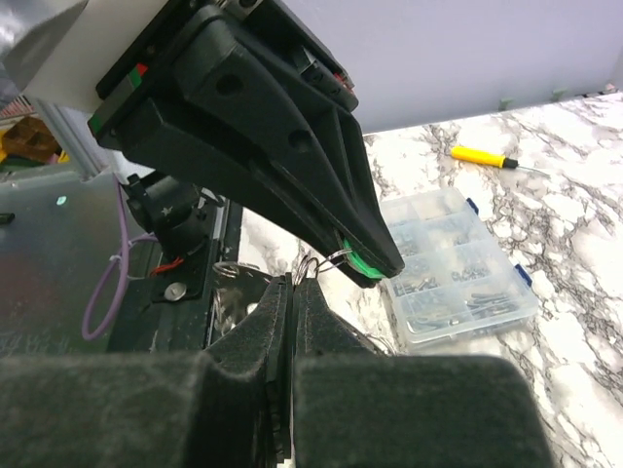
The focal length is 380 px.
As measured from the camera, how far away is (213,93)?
0.362ft

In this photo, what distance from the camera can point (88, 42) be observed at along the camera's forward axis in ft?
0.346

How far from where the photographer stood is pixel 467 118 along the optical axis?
0.703m

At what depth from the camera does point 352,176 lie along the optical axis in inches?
7.24

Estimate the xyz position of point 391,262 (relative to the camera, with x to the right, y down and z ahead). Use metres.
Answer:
(0.034, 0.011, 0.167)

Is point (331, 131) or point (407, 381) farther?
point (331, 131)

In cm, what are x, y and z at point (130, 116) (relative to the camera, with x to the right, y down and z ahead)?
(-5.7, -3.8, 11.8)

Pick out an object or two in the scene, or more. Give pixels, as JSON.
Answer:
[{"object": "clear box", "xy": [458, 262]}]

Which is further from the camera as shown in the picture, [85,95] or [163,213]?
[163,213]

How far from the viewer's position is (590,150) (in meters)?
0.585

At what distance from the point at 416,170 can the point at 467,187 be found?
0.088 meters

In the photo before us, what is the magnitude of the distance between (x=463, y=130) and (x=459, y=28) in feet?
0.565

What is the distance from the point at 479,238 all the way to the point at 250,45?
409mm

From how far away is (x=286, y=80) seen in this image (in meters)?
0.135

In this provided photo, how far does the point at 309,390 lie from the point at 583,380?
429 millimetres

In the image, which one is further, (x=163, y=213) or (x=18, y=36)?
(x=163, y=213)

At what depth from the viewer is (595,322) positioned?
392mm

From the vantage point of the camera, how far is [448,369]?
0.104 feet
